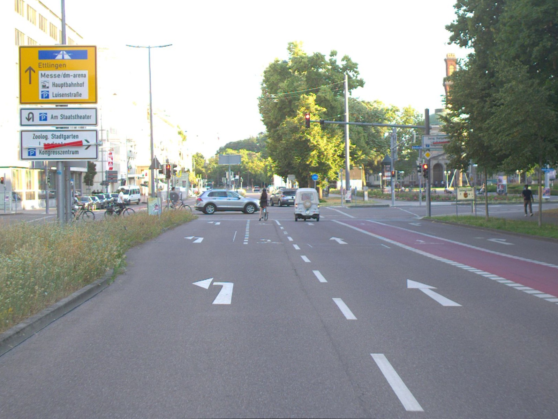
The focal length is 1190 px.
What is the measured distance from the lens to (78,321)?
524 inches

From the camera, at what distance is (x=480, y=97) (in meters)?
55.9

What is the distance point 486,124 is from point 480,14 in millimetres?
10171

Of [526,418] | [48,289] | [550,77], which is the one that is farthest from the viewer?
[550,77]

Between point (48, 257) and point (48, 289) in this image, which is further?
point (48, 257)

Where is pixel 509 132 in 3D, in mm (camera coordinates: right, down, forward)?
(10541, -3515, 54790)

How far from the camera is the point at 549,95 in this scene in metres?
45.0

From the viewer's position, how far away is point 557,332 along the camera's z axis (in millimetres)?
13019

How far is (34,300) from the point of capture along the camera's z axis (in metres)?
12.9

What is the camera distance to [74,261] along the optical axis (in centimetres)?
1658

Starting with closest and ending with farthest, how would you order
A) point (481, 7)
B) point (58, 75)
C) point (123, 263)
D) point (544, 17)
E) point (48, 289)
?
1. point (48, 289)
2. point (123, 263)
3. point (58, 75)
4. point (544, 17)
5. point (481, 7)

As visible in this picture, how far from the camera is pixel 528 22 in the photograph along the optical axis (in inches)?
1854

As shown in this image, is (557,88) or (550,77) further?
(550,77)

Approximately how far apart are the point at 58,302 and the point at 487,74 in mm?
44678

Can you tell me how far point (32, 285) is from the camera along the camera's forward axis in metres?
13.8

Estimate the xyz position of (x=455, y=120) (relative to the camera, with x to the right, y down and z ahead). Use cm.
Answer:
(839, -418, 5682)

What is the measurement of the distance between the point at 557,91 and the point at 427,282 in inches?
1094

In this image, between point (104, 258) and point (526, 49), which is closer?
point (104, 258)

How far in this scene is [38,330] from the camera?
12.2 m

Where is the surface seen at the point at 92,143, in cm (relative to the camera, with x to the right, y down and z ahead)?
(-475, -167, 3041)

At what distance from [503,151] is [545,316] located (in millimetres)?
40940

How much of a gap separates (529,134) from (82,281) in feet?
102

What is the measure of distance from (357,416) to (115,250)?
12283 millimetres
